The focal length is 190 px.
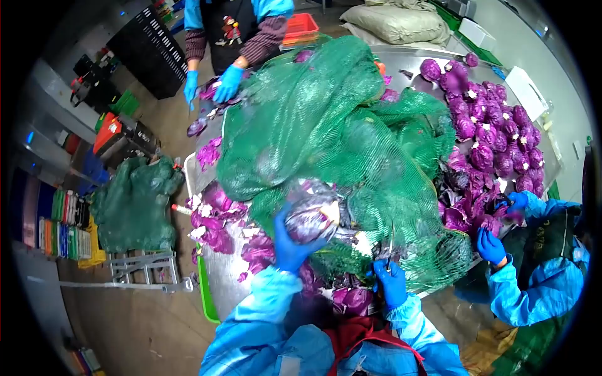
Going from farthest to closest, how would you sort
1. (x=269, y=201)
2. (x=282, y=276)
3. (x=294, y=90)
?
(x=269, y=201), (x=294, y=90), (x=282, y=276)

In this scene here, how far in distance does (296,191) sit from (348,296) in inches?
13.99

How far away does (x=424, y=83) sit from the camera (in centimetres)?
69.3

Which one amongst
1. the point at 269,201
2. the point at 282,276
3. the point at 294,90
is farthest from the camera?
the point at 269,201

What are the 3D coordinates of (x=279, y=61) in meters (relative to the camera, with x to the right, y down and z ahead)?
(-0.101, -0.548, 0.687)

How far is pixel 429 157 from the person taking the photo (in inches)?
21.00

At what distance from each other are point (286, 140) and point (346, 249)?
0.315m

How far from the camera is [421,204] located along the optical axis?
52.8 centimetres

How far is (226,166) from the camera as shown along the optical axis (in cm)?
54.0

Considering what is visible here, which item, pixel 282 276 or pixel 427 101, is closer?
pixel 282 276

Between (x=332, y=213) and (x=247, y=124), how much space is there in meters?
0.384

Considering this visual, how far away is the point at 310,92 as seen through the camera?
0.449 metres

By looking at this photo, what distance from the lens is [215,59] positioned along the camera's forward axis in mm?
700

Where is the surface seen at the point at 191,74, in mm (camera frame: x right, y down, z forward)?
(-500, -513, 642)

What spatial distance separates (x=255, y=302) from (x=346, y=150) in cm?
46.5

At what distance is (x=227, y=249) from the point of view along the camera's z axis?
56.1 cm

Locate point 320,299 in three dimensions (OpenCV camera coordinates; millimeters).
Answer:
(50, 316, 494)

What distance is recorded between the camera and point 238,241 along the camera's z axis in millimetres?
569

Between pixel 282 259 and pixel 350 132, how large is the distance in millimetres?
392

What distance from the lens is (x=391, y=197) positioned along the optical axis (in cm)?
54.2

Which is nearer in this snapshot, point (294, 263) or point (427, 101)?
point (294, 263)

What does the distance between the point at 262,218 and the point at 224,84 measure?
1.733 feet
